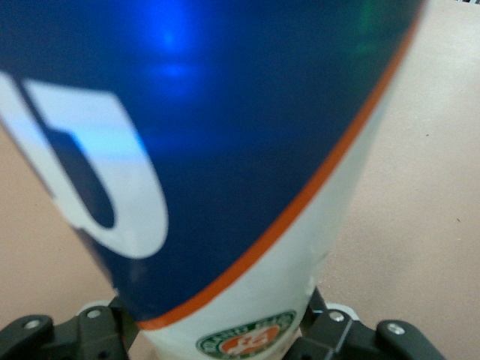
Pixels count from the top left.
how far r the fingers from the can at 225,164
about 12.4 cm
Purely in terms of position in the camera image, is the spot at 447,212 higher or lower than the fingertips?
higher
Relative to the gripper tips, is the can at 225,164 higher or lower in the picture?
higher
